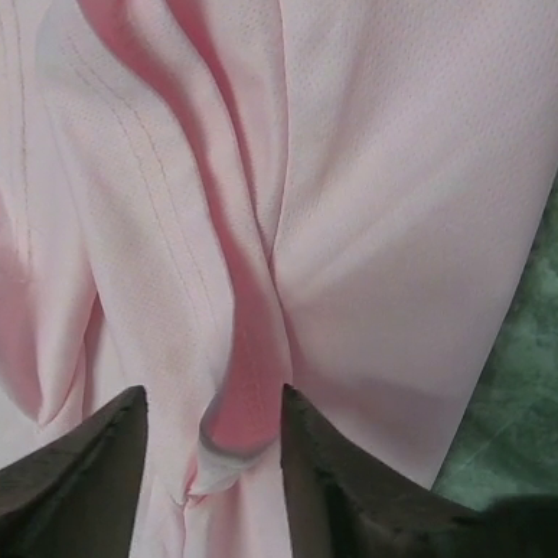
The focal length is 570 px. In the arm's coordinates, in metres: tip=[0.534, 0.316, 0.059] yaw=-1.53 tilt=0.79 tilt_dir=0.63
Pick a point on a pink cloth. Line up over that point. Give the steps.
Pink cloth: pixel (206, 195)
Spot straight below the gripper: (251, 375)
Error right in the image ≈ -0.016 m
Error up in the image ≈ 0.053 m
Image right, in the arm's axes = (cos(yaw), sin(yaw)) = (cos(-1.53), sin(-1.53)) = (0.041, -0.999)
Image up, in the arm's axes = (-sin(yaw), cos(yaw)) = (0.999, 0.041)
Move = error right × image right + error up × image up = -0.016 × (0.041, -0.999) + 0.053 × (0.999, 0.041) = (0.052, 0.018) m
Target = tip + move = (0.534, 0.316) + (0.052, 0.018) = (0.586, 0.334) m
Distance to move = √(0.052² + 0.018²) = 0.055 m
Lined up before the move (within 0.02 m)? 0.055 ≥ 0.02, so no
